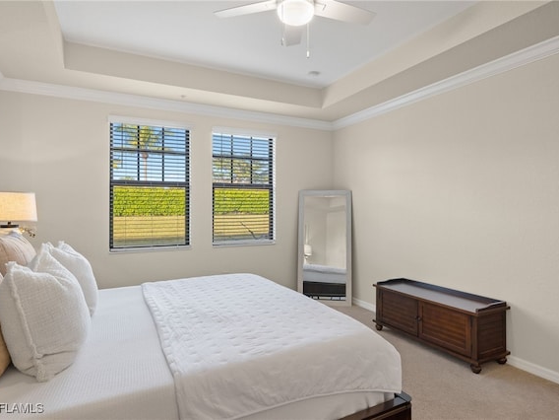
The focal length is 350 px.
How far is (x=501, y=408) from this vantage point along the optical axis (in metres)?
2.30

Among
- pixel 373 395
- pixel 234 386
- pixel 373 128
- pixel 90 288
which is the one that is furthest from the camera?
pixel 373 128

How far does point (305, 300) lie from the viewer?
8.08ft

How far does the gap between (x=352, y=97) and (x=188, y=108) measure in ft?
6.54

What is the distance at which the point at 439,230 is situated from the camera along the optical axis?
12.0 feet

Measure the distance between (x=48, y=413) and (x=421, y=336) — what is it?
9.80 feet

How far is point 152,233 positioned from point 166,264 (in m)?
0.42

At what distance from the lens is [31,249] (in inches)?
92.5

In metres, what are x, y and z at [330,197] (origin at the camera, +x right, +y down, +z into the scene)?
(0.73, -0.18, 5.05)

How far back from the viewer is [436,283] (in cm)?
368

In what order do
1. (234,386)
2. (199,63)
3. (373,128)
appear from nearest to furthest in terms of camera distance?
(234,386)
(199,63)
(373,128)

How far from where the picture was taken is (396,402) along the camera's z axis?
1.77m

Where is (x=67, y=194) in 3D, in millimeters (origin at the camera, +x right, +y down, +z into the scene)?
(-2252, -163, 3830)

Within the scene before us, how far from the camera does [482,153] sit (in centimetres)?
322

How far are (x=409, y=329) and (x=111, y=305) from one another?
8.70 ft

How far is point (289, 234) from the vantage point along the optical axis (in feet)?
16.5

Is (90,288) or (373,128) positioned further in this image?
(373,128)

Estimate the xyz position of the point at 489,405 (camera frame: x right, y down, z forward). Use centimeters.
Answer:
(142, 132, 234)

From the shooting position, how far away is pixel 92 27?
3069 mm

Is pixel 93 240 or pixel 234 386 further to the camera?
pixel 93 240

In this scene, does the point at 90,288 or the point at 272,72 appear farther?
the point at 272,72

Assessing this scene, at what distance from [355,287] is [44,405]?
412 centimetres

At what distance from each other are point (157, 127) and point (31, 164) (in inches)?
52.5
